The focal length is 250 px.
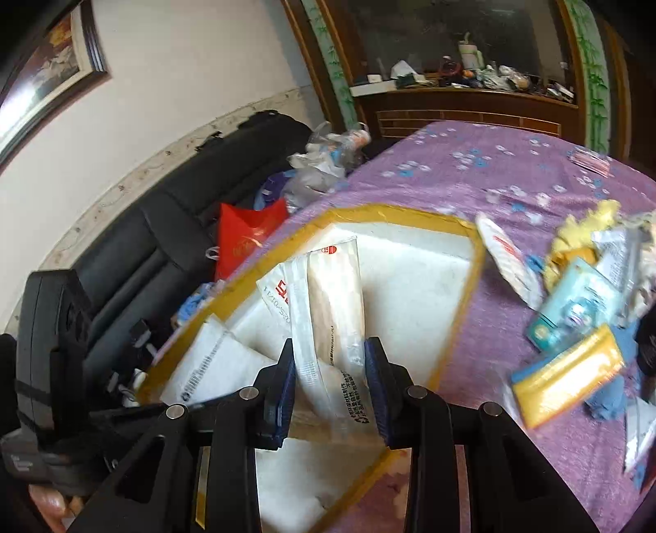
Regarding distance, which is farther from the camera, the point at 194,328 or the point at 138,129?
the point at 138,129

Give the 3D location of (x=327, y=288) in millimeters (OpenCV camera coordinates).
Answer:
(-1, 5, 122)

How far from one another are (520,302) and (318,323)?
7.51 inches

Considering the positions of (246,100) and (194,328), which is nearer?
(194,328)

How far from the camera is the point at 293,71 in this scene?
1263mm

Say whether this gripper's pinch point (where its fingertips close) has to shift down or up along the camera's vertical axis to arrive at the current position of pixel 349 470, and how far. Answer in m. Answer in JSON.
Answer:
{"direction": "down", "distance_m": 0.089}

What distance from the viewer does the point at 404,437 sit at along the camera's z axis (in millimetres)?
65

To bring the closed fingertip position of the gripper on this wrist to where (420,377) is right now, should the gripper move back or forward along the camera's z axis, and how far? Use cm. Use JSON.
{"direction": "forward", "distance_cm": 3.6}

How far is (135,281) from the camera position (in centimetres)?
83.1

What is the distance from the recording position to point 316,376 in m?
0.102

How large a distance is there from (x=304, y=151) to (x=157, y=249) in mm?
884

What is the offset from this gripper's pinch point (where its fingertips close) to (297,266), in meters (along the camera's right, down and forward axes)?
(-0.017, -0.042, -0.003)

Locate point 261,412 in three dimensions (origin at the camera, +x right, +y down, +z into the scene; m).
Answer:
(-0.023, 0.044, 0.073)

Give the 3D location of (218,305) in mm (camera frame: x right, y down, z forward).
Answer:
(-116, 29, 246)

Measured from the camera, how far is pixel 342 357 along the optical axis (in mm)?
111

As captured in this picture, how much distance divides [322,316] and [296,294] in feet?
0.054

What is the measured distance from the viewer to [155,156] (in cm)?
90.7

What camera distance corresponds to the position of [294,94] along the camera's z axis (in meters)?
1.345

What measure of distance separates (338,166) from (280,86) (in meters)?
0.817

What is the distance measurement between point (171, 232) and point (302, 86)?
1.298 metres

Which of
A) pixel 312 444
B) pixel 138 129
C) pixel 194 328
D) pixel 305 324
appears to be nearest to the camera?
pixel 305 324

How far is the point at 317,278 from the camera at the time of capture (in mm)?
124

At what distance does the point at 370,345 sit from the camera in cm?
10.5

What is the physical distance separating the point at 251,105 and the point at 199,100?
32.7 centimetres

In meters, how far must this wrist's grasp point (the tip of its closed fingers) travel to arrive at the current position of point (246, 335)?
0.142

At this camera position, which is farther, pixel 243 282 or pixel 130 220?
pixel 130 220

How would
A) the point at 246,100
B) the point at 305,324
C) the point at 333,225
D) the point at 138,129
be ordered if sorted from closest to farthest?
the point at 305,324 < the point at 333,225 < the point at 138,129 < the point at 246,100
